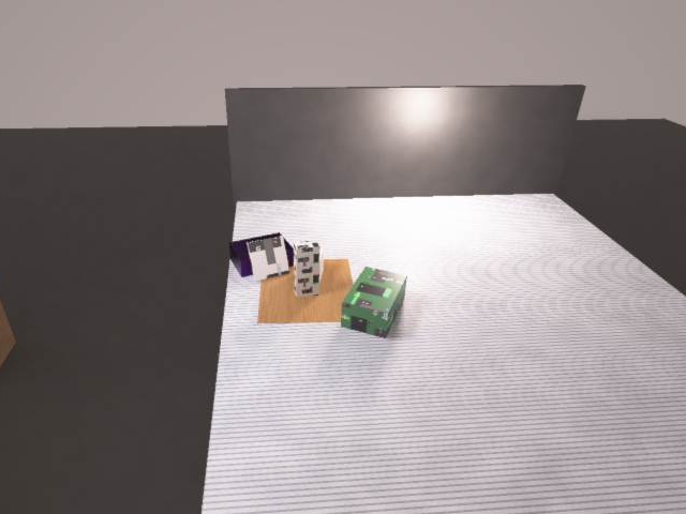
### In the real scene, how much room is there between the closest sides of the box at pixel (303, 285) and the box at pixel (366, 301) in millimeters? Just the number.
81

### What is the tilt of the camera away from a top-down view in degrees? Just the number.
60

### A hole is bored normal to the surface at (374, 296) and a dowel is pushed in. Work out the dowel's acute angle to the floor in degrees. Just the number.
90

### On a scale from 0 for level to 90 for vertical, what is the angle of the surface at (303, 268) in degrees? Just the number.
90

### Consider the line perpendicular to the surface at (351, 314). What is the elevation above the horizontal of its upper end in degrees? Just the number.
0

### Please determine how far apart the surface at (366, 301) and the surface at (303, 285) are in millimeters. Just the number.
161

